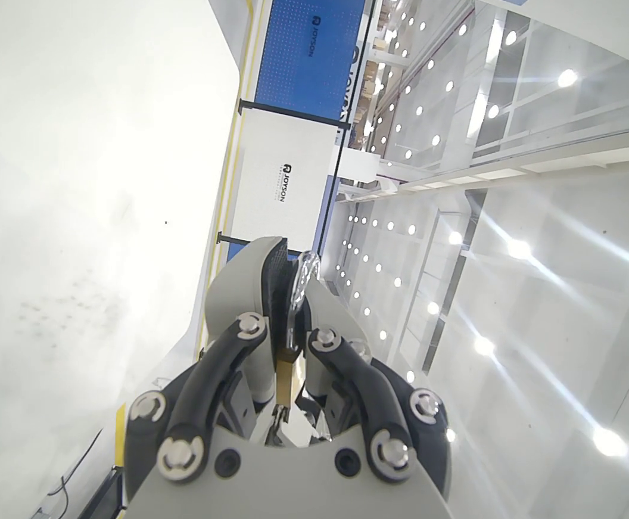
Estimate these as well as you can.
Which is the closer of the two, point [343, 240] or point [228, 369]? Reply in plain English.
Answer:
Point [228, 369] is the nearer one.
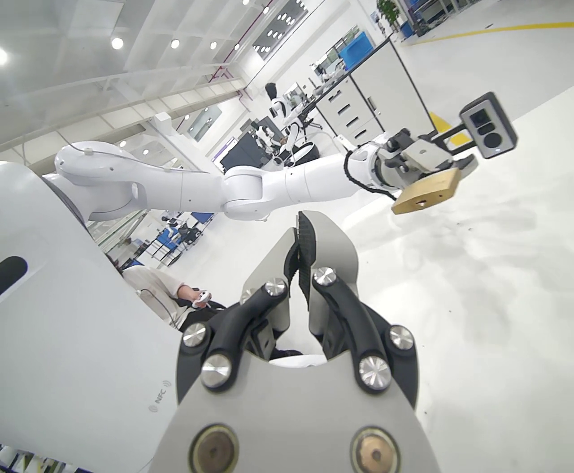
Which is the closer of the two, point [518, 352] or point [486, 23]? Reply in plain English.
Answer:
Point [518, 352] is the nearer one.
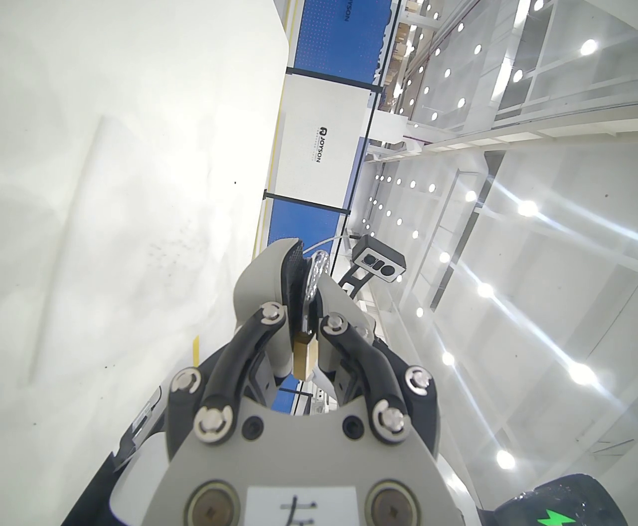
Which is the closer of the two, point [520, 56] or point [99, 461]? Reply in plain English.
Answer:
Point [99, 461] is the nearer one.
